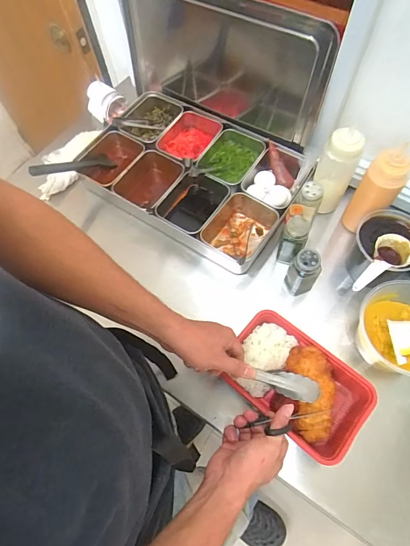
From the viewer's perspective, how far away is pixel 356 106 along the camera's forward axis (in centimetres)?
64.1

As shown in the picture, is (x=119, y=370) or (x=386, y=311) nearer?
(x=119, y=370)

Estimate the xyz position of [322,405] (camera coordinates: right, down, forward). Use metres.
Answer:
(0.170, 0.193, 0.510)

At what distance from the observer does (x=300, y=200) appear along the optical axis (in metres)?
0.613

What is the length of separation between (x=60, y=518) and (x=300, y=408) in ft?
1.216

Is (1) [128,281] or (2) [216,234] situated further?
(2) [216,234]

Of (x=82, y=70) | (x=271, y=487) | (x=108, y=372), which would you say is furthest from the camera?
(x=271, y=487)

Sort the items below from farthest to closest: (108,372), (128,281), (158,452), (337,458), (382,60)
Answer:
(382,60)
(337,458)
(128,281)
(158,452)
(108,372)

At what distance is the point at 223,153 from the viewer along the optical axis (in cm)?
73.3

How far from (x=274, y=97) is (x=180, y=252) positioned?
0.426 metres

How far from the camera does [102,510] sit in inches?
9.88

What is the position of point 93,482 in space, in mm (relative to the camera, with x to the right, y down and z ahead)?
(-76, 144, 240)

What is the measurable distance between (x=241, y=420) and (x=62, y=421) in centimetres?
30.5

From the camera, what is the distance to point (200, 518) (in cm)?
36.5

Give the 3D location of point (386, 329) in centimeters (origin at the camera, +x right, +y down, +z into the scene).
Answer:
(28.9, 9.1, 55.8)

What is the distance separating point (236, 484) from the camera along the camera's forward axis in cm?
39.4

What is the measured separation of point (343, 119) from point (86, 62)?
691 mm

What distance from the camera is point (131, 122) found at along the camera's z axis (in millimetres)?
761

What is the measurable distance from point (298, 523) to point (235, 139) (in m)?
1.135

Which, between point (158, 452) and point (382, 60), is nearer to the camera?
point (158, 452)

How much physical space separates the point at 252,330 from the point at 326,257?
253mm

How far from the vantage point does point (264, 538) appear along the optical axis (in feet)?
3.440

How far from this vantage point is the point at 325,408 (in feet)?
1.675
